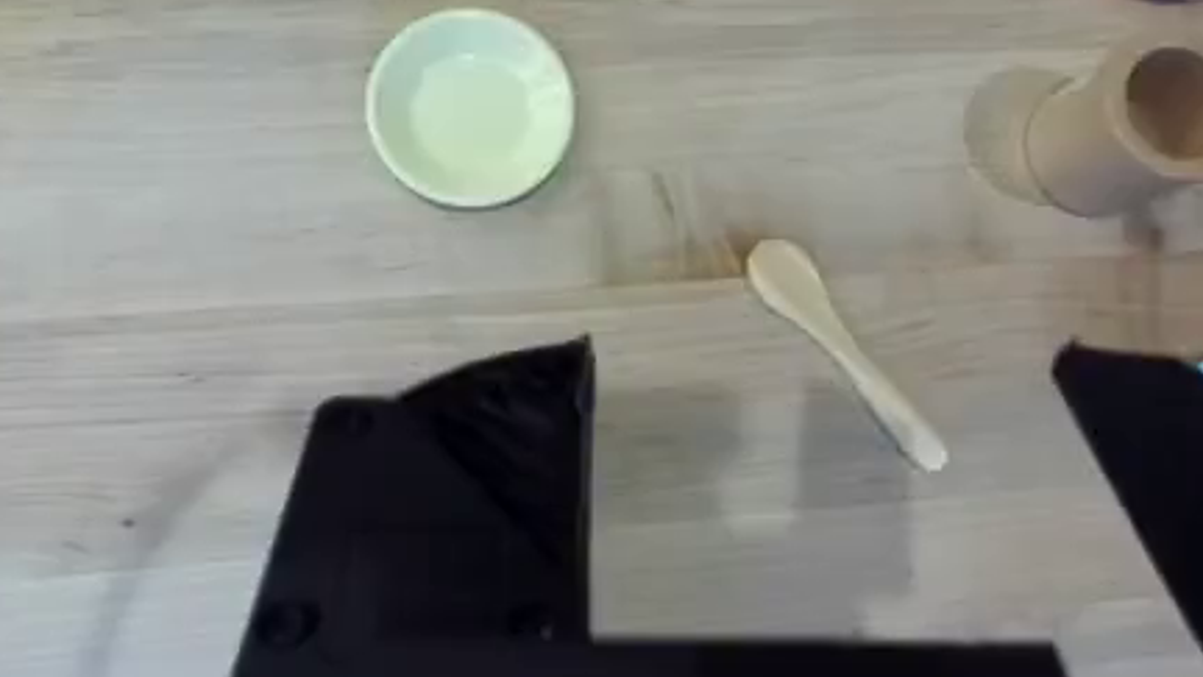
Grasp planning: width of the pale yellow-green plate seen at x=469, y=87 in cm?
7.8 centimeters

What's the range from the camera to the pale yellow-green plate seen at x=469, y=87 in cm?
40.0 centimeters

